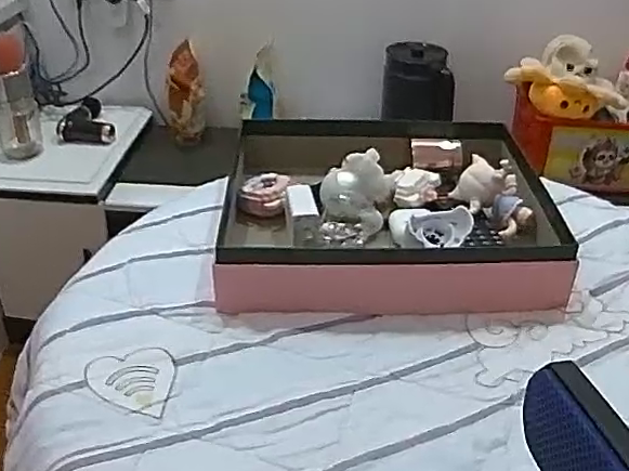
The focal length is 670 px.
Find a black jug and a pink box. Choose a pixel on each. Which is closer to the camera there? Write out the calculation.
Black jug: at (414, 78), depth ≈ 129.4 cm
Pink box: at (436, 153), depth ≈ 64.2 cm
Compare the depths: 64.2 < 129.4
Answer: pink box
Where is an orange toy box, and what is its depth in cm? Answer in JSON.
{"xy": [592, 136], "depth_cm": 118.5}
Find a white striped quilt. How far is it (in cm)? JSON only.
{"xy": [367, 458], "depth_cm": 37.6}
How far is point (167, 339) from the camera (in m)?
0.478
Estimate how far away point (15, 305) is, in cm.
143.6
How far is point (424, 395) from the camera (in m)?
0.419
